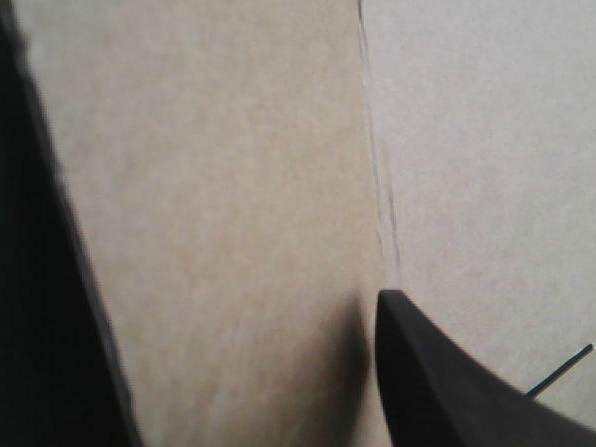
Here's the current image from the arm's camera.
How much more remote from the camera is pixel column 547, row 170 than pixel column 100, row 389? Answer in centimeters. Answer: by 8.5 cm
